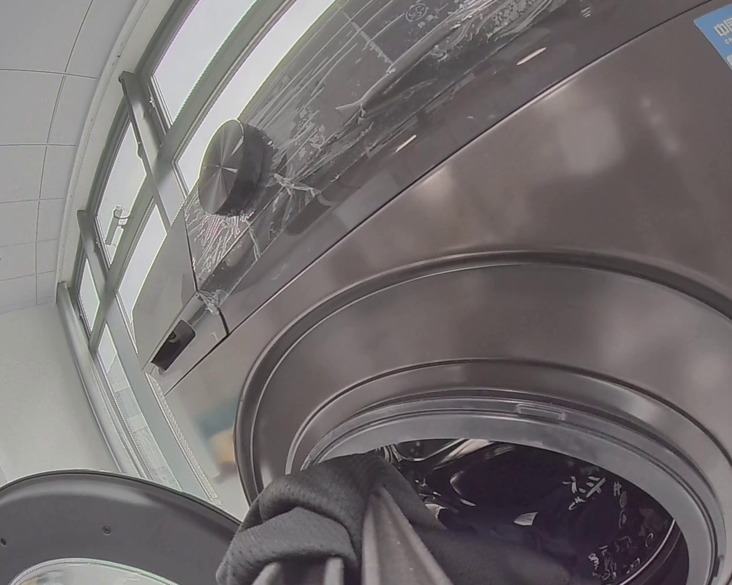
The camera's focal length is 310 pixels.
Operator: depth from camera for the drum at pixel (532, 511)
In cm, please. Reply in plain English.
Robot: About 37.0 cm from the camera.
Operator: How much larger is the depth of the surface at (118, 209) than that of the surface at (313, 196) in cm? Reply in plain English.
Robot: 159.2 cm, approximately.
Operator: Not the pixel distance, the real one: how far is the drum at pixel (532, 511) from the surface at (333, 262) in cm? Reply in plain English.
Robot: Somewhere around 49.1 cm.
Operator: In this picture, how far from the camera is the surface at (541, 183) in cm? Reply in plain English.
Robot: Roughly 10.7 cm from the viewpoint.
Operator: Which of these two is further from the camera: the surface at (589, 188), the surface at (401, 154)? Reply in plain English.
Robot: The surface at (401, 154) is further away.
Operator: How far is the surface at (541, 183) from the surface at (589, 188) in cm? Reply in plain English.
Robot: About 1.8 cm, straight-line.
